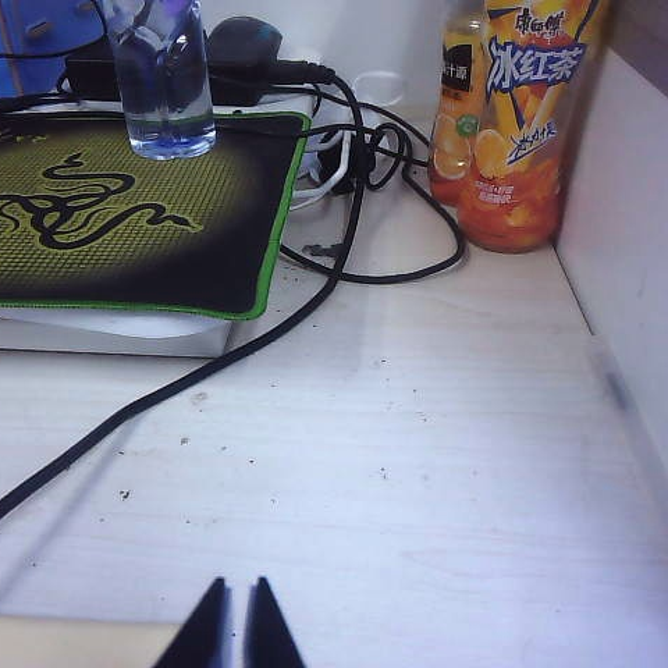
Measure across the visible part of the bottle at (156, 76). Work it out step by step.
Actual size: about 5.3 cm
Edge pixels: (119, 83), (206, 68)
Size in the image = sqrt((206 - 119)^2 + (83 - 68)^2) = 88 px
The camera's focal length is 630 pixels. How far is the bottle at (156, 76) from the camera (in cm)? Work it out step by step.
Depth = focal length * actual size / size in the image = 630 * 5.3 / 88 = 37.9 cm
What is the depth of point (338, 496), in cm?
27.6
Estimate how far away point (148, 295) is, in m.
0.29
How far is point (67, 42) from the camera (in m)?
0.56
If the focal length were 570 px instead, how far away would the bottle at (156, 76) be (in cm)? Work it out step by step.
Depth = focal length * actual size / size in the image = 570 * 5.3 / 88 = 34.3 cm
